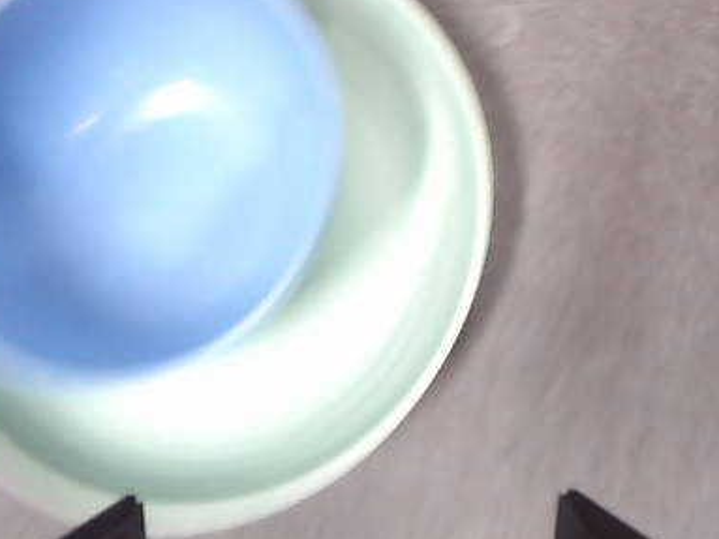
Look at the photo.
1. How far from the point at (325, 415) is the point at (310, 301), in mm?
Approximately 41 mm.
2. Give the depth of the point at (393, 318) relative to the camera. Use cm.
I'd estimate 28.3 cm.
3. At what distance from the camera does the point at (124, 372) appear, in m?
The point at (124, 372) sits about 0.256 m away.
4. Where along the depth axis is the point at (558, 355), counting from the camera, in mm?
278 mm.
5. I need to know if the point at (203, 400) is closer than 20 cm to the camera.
no
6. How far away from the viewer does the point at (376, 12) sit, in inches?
11.7 in or so.
